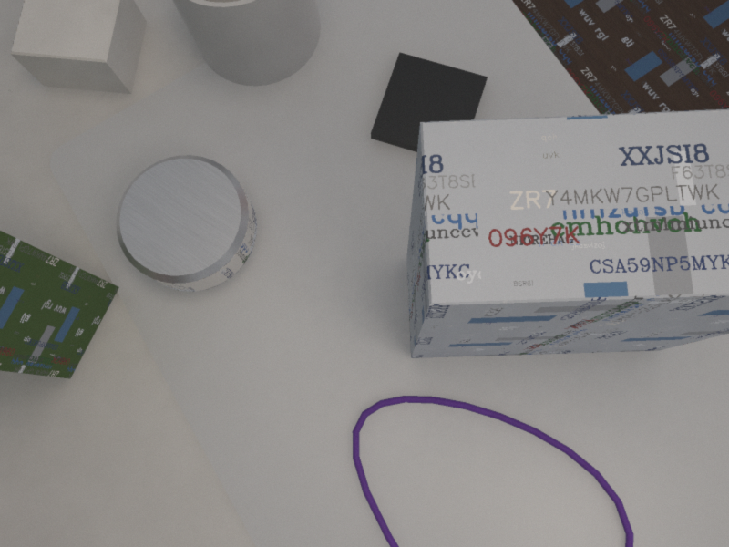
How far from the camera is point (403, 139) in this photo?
0.442m

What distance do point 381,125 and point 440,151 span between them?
0.223 metres

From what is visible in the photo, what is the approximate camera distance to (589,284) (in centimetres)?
21.8

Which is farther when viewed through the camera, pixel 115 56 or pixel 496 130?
pixel 115 56

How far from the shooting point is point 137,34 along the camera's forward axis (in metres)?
0.466

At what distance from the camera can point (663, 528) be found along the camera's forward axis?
39.1 cm

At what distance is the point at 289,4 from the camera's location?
39.7 cm

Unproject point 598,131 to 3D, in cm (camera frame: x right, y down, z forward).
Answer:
(8.2, -5.0, 23.0)

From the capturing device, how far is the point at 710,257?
8.60 inches

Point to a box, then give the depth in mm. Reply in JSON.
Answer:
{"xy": [569, 234], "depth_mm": 222}

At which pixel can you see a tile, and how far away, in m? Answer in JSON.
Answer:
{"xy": [425, 99], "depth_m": 0.447}

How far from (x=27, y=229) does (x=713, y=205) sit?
419 mm

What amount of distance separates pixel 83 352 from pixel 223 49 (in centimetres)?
21.7

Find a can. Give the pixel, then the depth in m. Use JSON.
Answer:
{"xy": [187, 223], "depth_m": 0.408}

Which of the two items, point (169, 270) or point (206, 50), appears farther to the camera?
point (206, 50)

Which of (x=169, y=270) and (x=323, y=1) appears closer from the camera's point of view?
(x=169, y=270)

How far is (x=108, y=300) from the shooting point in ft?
1.409

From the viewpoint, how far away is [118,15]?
1.427ft

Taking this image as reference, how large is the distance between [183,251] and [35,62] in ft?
0.563

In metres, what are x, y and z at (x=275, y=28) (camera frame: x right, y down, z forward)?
(-0.056, -0.153, 0.408)
